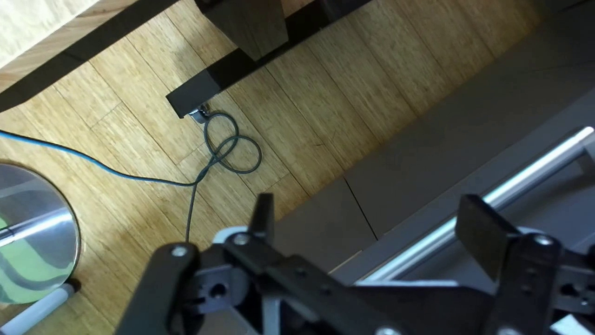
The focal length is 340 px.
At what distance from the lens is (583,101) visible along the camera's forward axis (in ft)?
1.063

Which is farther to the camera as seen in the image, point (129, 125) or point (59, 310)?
point (59, 310)

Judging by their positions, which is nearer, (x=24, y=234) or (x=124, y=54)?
(x=124, y=54)

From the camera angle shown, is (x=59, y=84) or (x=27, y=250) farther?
(x=27, y=250)

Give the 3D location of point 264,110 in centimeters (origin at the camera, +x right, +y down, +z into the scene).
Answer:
(-10.8, -17.5, 102.9)

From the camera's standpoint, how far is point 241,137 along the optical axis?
1.041 m

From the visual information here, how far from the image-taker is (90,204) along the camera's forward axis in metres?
1.098

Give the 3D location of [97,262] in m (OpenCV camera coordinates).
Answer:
(-0.671, 0.309, 1.132)

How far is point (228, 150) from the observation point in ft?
3.442

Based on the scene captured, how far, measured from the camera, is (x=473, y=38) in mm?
975

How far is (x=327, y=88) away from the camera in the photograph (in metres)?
1.012

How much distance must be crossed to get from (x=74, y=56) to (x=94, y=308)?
1.155 m

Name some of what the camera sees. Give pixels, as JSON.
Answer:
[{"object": "cable", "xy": [223, 153]}]

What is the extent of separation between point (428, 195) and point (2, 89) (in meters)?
0.477

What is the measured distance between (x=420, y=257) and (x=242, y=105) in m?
0.872

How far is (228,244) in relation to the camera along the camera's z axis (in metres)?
0.112

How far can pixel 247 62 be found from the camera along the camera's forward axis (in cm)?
88.2

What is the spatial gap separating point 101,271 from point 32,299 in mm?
270
